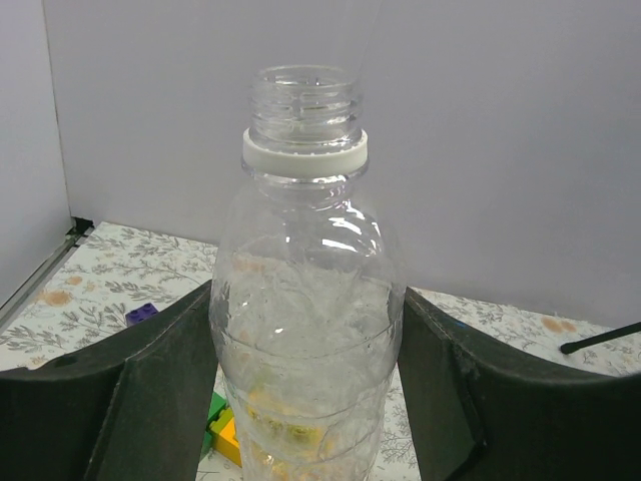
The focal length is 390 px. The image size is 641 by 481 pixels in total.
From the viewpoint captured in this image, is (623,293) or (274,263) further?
(623,293)

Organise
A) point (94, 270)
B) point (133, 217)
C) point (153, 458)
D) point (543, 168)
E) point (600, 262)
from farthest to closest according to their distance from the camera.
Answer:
1. point (600, 262)
2. point (133, 217)
3. point (543, 168)
4. point (94, 270)
5. point (153, 458)

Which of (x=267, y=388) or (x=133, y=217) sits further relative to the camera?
(x=133, y=217)

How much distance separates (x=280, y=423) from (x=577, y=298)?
0.867 meters

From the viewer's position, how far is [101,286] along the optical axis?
1.835 feet

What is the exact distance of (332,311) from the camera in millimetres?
91

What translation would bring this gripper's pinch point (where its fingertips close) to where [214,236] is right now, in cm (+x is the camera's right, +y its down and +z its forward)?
(-17.3, -3.1, 55.0)

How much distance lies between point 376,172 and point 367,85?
0.136m

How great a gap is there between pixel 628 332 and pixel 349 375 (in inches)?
27.46

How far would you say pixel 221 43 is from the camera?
53.0cm

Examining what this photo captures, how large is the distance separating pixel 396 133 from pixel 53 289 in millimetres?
539

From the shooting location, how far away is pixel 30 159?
21.07 inches

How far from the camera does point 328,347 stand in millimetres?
94

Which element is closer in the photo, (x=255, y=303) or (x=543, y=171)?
(x=255, y=303)

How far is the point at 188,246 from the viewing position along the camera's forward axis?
0.680 meters

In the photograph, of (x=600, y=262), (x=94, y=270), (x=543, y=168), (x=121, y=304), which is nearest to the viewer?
(x=121, y=304)

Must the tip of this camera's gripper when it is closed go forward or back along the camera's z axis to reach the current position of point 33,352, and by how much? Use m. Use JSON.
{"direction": "forward", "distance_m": 0.303}

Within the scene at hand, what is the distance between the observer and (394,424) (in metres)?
0.491

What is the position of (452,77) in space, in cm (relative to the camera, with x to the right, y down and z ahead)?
(19.9, -23.7, 55.5)

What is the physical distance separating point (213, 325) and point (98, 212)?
25.84 inches

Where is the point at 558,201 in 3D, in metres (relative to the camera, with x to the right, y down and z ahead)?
(0.419, -0.072, 0.664)

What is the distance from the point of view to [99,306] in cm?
53.0

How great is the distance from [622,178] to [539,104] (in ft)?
0.692

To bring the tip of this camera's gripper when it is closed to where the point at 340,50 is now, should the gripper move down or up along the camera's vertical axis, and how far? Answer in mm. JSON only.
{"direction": "up", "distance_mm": 283}

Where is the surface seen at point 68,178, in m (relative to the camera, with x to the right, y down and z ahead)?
(-0.400, -0.107, 0.638)

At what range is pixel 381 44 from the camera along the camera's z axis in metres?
0.532

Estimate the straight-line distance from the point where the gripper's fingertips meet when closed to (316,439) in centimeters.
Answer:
5.3
